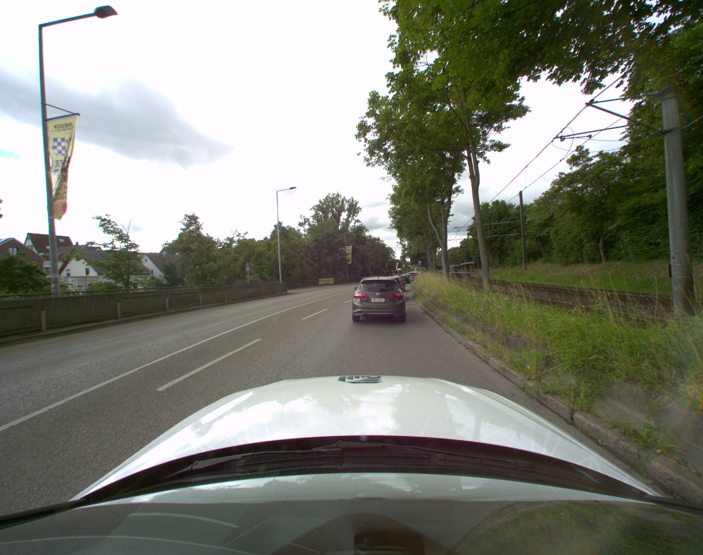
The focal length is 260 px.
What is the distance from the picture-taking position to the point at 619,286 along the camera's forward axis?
626 inches

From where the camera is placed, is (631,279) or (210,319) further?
(631,279)

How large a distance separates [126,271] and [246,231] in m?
18.0

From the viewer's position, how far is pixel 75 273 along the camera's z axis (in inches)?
1771

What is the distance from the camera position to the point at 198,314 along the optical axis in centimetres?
1135

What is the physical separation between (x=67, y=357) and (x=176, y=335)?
1999mm

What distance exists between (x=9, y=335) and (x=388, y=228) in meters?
26.2

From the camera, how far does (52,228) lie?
8970 millimetres

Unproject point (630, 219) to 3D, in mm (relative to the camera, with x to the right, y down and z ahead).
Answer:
(19254, -3952, 18510)

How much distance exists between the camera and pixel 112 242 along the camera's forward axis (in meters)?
18.7

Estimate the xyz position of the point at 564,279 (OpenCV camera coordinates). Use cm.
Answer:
(1772, 28, 2241)

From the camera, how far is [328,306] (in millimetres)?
13421

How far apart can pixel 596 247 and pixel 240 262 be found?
36867 mm

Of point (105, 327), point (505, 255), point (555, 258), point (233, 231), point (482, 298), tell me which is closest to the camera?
point (482, 298)

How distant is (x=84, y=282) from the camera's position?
1752 inches

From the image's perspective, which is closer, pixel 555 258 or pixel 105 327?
pixel 105 327

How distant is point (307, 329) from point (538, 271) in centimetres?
3221

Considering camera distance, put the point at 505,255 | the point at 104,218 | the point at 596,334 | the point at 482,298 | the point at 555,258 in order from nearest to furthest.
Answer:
the point at 596,334
the point at 482,298
the point at 104,218
the point at 555,258
the point at 505,255

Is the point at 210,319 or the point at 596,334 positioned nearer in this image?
the point at 596,334

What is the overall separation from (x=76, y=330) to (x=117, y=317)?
1.86m

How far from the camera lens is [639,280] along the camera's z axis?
601 inches

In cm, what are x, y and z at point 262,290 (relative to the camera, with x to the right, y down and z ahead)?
(-714, 111, 2004)

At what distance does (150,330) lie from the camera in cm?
794
